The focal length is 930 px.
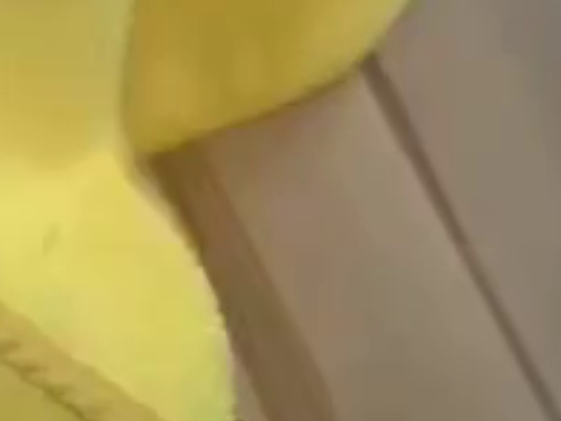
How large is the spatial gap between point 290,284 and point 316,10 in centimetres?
5.0

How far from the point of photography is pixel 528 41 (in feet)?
0.617

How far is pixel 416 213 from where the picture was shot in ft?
0.584

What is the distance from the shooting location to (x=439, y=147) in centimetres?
18.2

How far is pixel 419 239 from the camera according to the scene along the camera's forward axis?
0.177m

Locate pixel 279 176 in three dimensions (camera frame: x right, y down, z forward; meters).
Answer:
(-0.001, -0.006, 0.180)

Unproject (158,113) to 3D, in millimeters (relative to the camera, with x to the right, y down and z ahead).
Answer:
(-23, -18, 176)

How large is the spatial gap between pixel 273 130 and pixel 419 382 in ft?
0.179

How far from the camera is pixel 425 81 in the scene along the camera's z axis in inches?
7.32

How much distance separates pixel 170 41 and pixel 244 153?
1.01 inches

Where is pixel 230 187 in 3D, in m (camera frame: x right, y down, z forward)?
(-0.010, -0.004, 0.180)

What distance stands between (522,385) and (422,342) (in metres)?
0.018

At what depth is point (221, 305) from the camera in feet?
0.567

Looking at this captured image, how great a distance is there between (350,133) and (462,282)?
0.114 feet

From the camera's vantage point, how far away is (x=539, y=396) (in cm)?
16.8

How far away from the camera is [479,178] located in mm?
180

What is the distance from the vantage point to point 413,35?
0.189 metres
